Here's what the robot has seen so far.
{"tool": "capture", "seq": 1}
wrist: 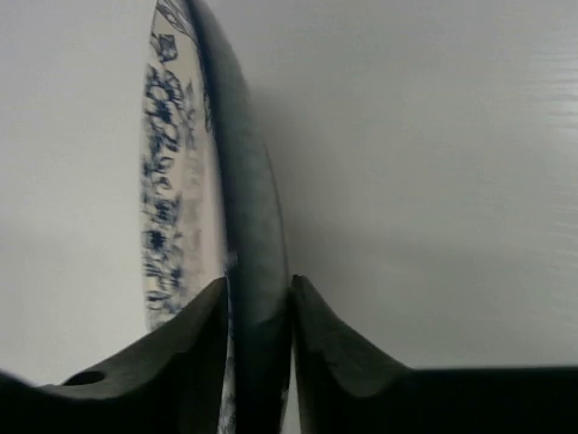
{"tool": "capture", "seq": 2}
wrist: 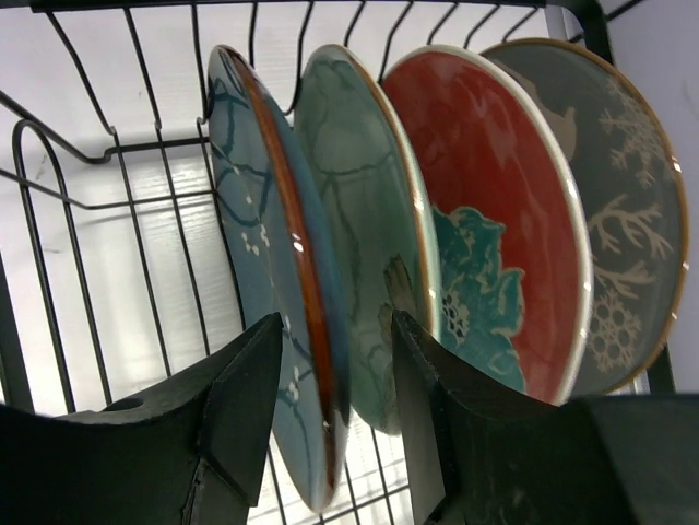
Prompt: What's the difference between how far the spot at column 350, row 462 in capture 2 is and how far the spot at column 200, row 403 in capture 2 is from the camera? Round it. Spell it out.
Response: Twenty-six centimetres

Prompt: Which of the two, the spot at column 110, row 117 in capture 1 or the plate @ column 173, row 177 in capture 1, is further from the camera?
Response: The spot at column 110, row 117 in capture 1

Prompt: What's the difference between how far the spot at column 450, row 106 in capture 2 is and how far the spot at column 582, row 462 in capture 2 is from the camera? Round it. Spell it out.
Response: Seventeen centimetres

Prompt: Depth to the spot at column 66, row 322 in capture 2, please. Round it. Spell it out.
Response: Twenty-eight centimetres

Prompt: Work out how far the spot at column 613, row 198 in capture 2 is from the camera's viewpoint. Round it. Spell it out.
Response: Twenty centimetres

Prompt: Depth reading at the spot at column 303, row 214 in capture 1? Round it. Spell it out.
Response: Twenty-two centimetres

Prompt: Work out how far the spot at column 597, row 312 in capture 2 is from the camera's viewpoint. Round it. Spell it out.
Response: Twenty-two centimetres

